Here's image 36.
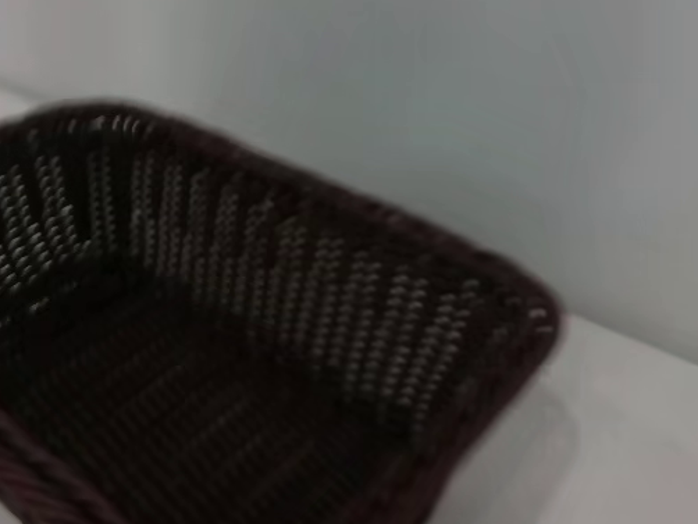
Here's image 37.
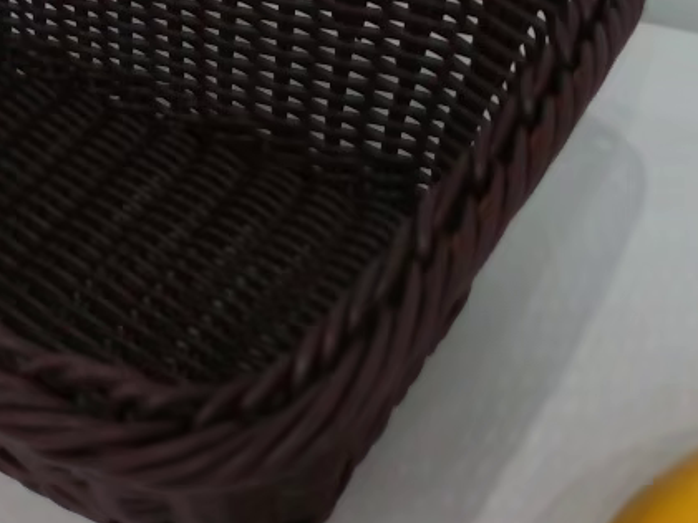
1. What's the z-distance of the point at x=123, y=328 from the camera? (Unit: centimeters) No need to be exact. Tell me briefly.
It's 31 centimeters away.
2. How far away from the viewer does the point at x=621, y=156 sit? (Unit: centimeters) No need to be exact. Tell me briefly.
Estimated at 37 centimeters.
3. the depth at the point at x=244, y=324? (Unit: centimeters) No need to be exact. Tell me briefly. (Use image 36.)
46 centimeters or so.
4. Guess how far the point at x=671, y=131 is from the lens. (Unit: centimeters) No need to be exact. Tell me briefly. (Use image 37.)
About 37 centimeters from the camera.
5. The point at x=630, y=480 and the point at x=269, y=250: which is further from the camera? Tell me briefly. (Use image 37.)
The point at x=269, y=250.
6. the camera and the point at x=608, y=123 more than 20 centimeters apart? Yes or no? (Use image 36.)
yes
